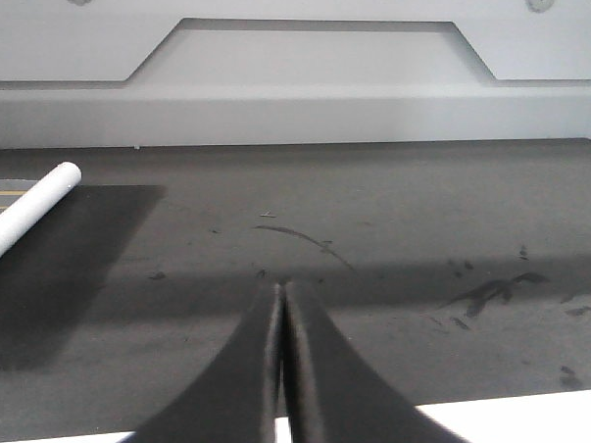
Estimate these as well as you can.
depth from camera for the spot at pixel <491, 127>

1.055 m.

How far off is the spot at pixel <17, 421> from whoever took this picture?

Somewhere near 0.319 m.

Determine the distance from the spot at pixel <92, 194> to the spot at pixel <521, 304>.

Somewhere around 0.573 m.

